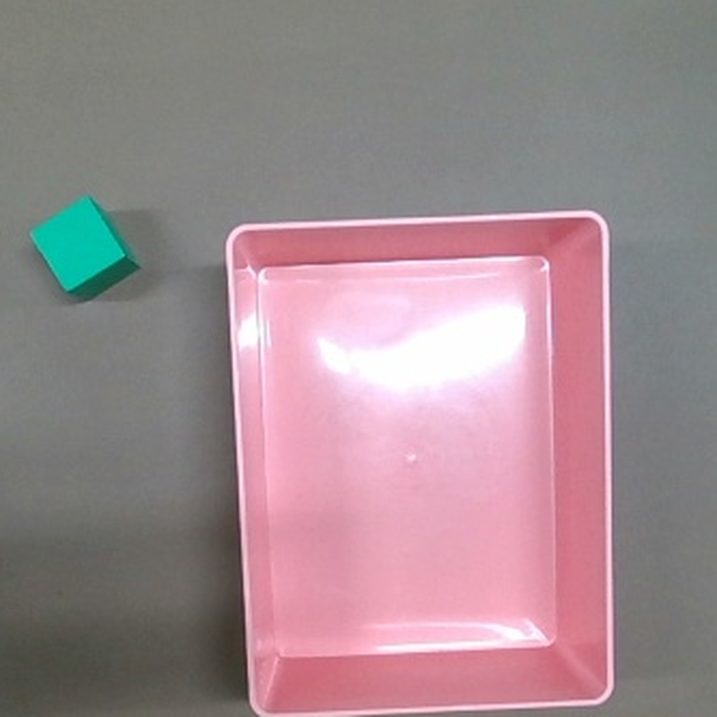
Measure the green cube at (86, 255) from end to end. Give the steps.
Real size ≈ 5.9 cm
Edge pixels: (59, 214), (108, 287)
Size in the image = √((108 - 59)² + (287 - 214)²) = 88 px
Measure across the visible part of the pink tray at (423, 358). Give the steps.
Real size ≈ 32.5 cm
Edge pixels: (415, 221), (435, 709)
Size in the image = √((435 - 415)² + (709 - 221)²) = 488 px
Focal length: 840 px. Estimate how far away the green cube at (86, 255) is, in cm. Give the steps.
Depth = focal length × real size / size in the image = 840 × 5.9 / 88 = 56.3 cm
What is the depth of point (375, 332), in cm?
62.2
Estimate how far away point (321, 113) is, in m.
0.606
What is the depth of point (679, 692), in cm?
65.2
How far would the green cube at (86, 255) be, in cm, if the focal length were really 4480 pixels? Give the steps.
Depth = focal length × real size / size in the image = 4480 × 5.9 / 88 = 300.4 cm
